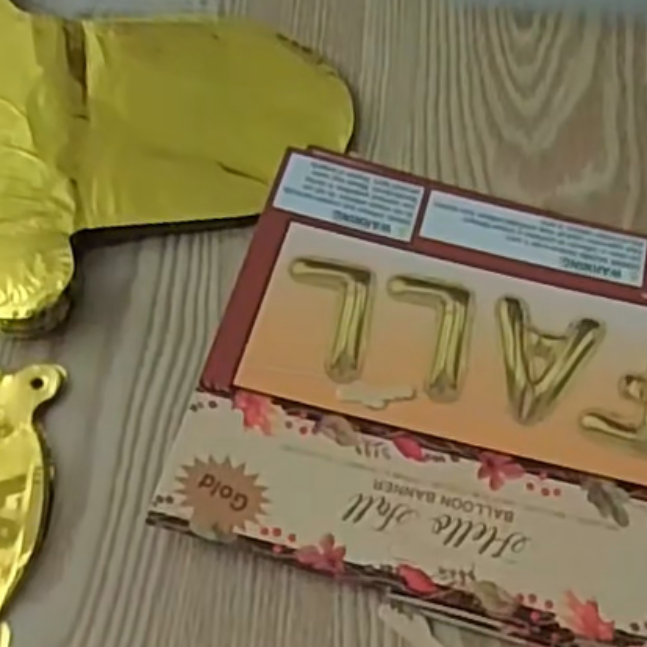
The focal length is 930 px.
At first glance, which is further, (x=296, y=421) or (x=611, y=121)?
(x=611, y=121)

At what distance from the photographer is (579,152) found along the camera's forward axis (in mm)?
408

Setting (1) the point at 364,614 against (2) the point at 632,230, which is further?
(2) the point at 632,230

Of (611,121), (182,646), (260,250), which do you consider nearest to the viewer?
(182,646)

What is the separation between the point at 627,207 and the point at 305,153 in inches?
5.50

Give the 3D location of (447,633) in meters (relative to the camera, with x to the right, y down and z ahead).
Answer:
(0.041, 0.103, 0.310)

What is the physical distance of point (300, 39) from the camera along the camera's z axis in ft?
1.470

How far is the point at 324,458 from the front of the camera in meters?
0.333

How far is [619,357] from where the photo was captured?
1.138ft

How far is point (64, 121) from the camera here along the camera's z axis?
0.414 m

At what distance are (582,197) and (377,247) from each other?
0.097 m

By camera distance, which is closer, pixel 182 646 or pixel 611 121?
pixel 182 646

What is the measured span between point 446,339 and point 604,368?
60 millimetres

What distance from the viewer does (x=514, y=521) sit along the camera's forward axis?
31.9cm

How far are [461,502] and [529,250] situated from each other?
109mm

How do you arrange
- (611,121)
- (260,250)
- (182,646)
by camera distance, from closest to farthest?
(182,646) → (260,250) → (611,121)

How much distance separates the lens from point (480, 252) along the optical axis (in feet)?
1.216

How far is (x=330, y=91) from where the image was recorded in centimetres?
42.8

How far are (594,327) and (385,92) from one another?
0.152m

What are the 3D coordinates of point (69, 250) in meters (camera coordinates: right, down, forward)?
(-0.098, -0.028, 0.371)

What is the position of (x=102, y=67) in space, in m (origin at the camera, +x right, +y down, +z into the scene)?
(-0.100, -0.116, 0.434)

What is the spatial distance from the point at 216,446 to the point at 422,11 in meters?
0.246

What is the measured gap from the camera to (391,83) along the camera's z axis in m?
0.431
